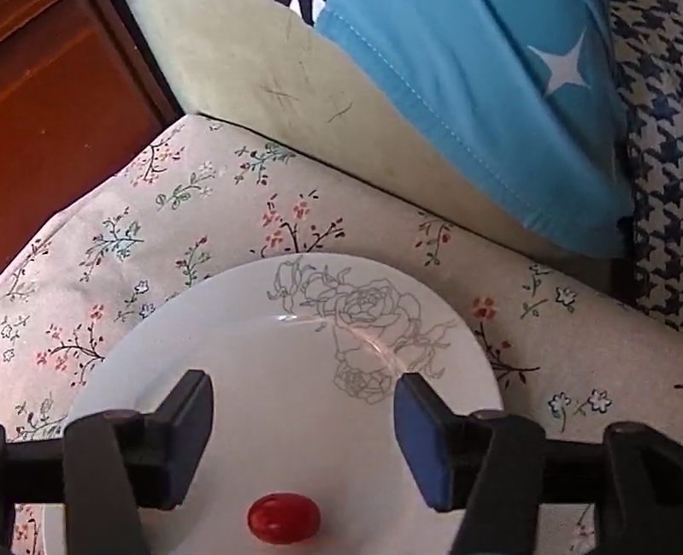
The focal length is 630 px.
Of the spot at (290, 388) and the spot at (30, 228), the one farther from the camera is the spot at (30, 228).
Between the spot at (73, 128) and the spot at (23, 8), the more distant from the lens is the spot at (73, 128).
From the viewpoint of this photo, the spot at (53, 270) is 38.1 cm away.
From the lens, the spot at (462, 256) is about 27.6 cm away.
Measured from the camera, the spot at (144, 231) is 37.6 cm away.
